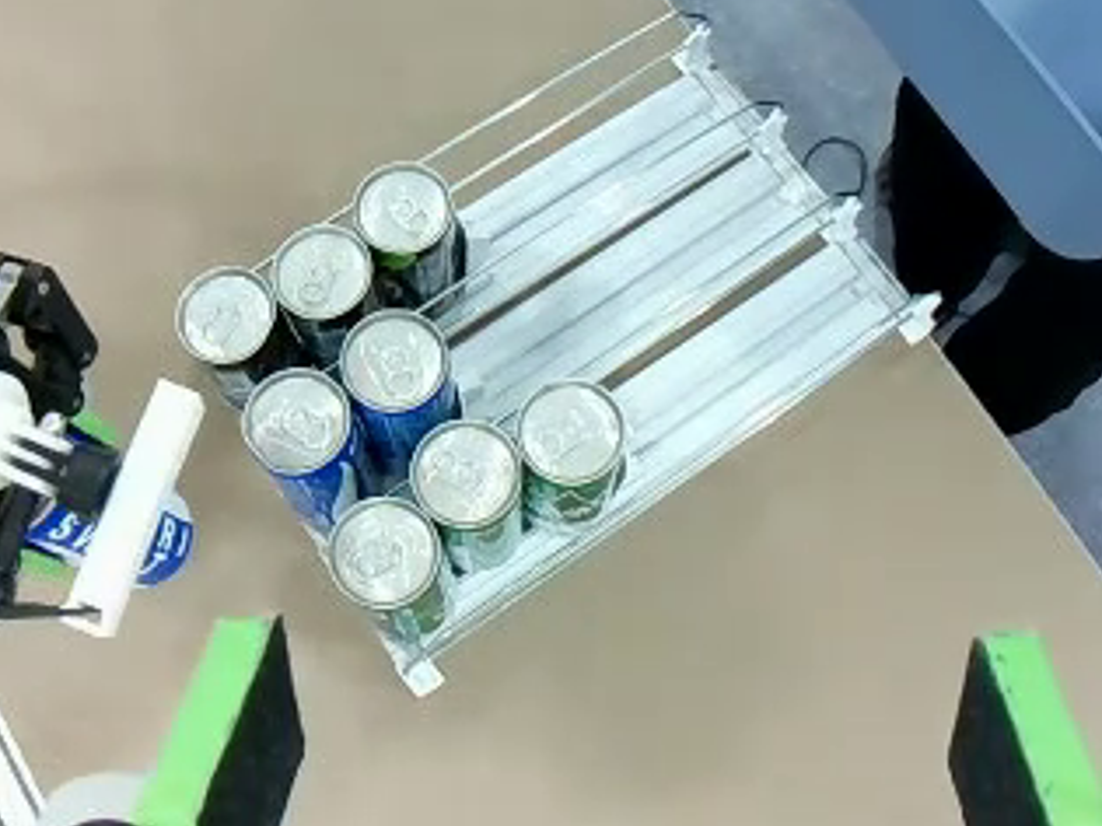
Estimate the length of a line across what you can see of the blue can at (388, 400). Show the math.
Actual size ~ 4.8 cm
Edge pixels: (354, 409), (453, 385)
Size in the image = sqrt((453 - 354)**2 + (409 - 385)**2) = 102 px
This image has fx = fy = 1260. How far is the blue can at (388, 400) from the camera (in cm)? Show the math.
Distance = focal length * actual size / size in the image = 1260 * 4.8 / 102 = 59.3 cm
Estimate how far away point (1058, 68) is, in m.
0.561
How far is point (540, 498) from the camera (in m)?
0.610
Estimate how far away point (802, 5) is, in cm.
192.3
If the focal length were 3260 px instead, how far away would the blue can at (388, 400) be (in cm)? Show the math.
Distance = focal length * actual size / size in the image = 3260 * 4.8 / 102 = 153.4 cm
